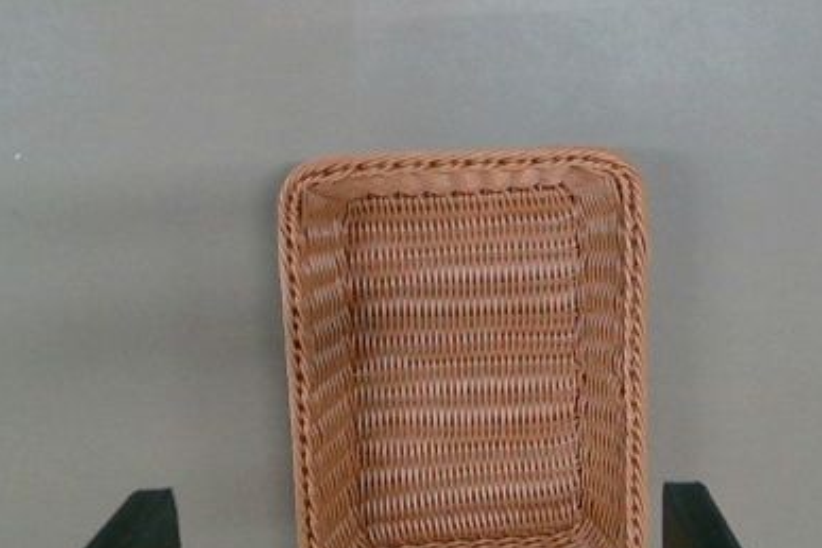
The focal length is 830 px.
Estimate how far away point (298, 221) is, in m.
0.549
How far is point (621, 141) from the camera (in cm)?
60.1
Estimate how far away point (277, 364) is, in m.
0.620
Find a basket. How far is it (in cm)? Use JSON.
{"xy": [464, 287], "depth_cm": 60.7}
